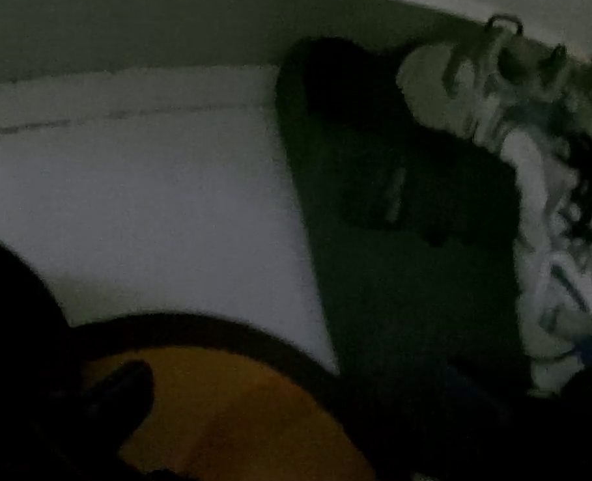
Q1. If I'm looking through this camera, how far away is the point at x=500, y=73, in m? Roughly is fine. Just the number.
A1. 0.30

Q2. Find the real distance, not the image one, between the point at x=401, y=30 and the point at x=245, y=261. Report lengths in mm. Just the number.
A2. 204

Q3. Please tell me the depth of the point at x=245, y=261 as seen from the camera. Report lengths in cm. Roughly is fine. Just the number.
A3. 26

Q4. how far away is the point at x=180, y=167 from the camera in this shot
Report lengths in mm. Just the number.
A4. 257

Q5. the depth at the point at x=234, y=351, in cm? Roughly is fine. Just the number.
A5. 23

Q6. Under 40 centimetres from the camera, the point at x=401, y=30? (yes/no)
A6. yes

